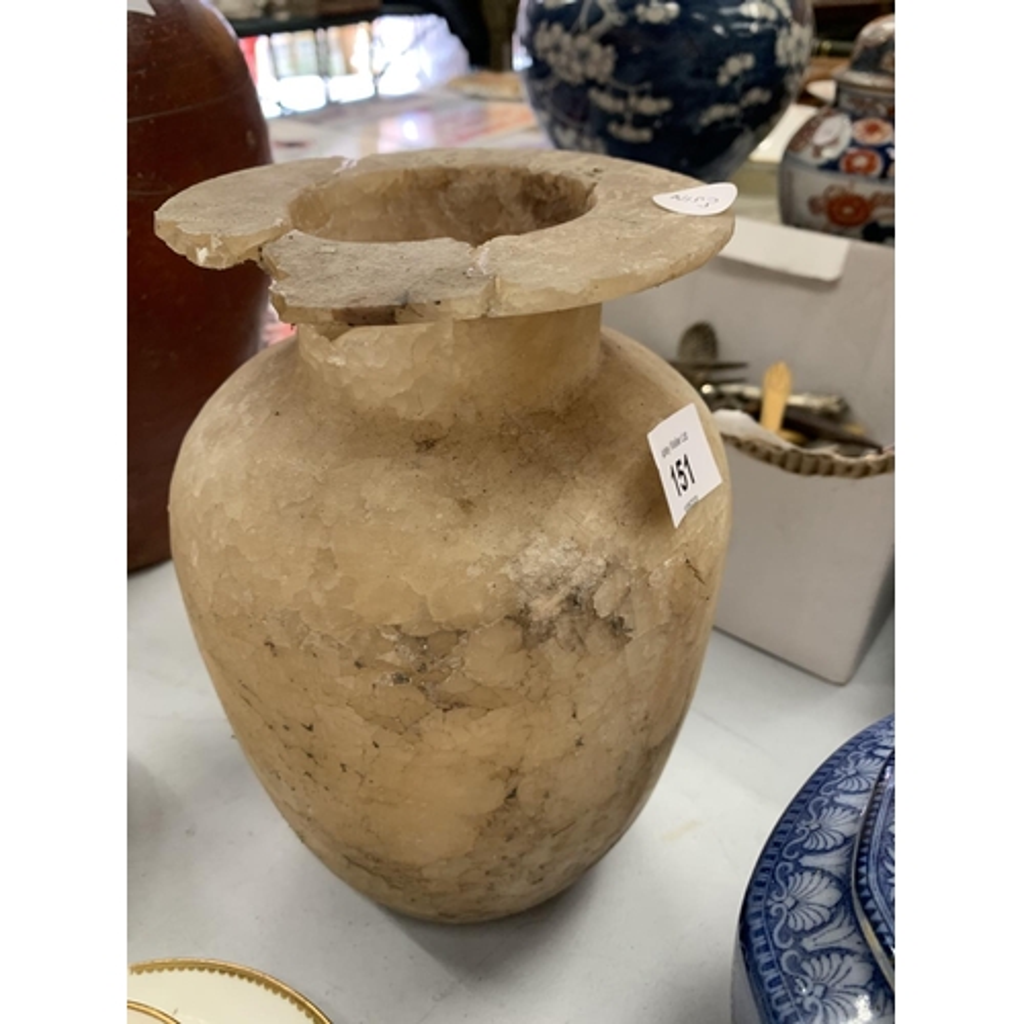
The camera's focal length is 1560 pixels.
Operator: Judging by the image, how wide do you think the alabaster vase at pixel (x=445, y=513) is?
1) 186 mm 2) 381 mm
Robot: 1)
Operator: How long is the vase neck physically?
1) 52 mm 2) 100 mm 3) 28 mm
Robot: 2)
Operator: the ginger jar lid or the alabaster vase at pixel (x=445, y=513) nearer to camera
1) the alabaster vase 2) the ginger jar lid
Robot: 1)
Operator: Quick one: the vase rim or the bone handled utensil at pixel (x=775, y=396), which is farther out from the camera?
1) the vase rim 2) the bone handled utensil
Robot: 2)
